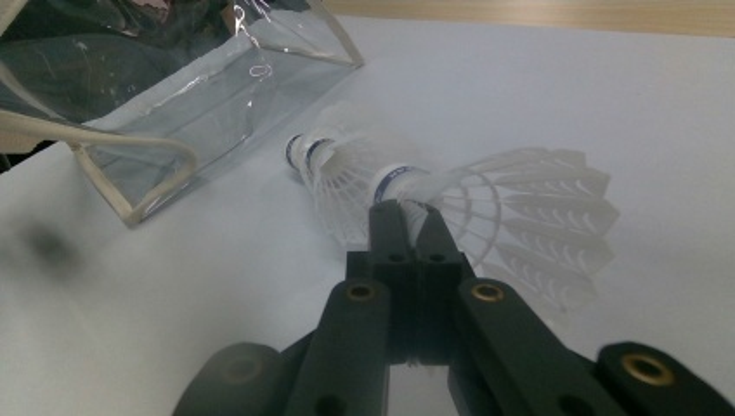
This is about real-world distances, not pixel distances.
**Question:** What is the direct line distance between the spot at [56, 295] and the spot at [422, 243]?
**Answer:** 280 millimetres

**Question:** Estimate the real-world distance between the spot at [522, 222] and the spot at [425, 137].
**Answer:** 131 millimetres

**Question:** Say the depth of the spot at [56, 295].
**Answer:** 251 millimetres

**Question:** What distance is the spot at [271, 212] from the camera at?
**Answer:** 248 millimetres

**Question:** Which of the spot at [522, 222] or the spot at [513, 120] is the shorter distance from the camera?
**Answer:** The spot at [522, 222]

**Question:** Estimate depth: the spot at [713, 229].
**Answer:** 158 millimetres

